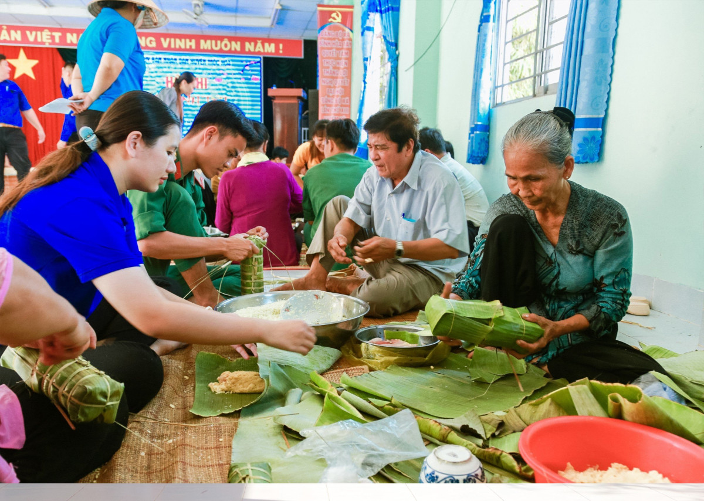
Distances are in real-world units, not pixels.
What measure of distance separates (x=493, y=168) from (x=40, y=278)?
411 cm

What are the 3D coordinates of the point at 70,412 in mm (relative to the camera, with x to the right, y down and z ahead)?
(-684, 392, 1277)

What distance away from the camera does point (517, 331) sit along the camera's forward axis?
1.65 metres

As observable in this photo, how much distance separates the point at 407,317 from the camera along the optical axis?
2855mm

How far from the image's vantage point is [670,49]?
259cm

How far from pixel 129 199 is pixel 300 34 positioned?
1062 cm

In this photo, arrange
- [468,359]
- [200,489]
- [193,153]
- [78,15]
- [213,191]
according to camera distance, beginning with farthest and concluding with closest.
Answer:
[78,15], [213,191], [193,153], [468,359], [200,489]

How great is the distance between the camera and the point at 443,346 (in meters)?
2.02

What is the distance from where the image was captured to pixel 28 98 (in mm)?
11891

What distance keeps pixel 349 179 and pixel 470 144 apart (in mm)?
1433

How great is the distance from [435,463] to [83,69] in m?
3.65

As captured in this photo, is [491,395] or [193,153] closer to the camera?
[491,395]

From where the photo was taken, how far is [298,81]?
495 inches

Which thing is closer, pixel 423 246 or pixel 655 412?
pixel 655 412

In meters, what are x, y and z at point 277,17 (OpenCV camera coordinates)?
(-1.50, -4.67, 10.53)

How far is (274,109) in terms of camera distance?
10156 millimetres

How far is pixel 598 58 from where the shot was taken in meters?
2.97

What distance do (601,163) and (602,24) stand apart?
0.77 meters

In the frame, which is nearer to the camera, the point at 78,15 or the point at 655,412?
the point at 655,412

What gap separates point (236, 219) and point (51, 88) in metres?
10.6

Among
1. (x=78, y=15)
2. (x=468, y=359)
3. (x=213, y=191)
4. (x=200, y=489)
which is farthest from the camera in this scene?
(x=78, y=15)

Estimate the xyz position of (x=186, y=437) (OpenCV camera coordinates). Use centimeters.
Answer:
(-48, 55, 154)

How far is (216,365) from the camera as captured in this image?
2027mm
